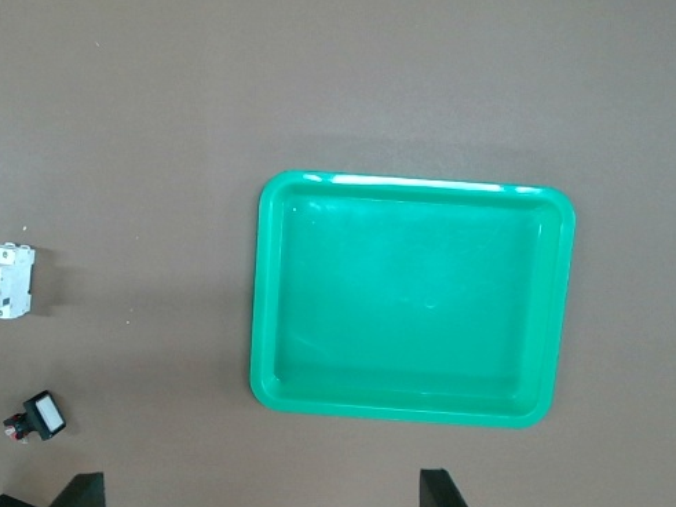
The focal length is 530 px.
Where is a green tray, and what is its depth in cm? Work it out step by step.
Location: (412, 294)
Opposite edges: (255, 289), (563, 309)
Size in pixels = √((563 − 255)² + (309 − 289)²) = 309 px
Physical size ≈ 32.9 cm
Depth = focal length × physical size ÷ size in pixels = 530 × 32.9 ÷ 309 = 56.4 cm
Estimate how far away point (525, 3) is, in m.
0.552
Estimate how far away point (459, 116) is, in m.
0.569
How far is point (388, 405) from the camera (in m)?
0.589
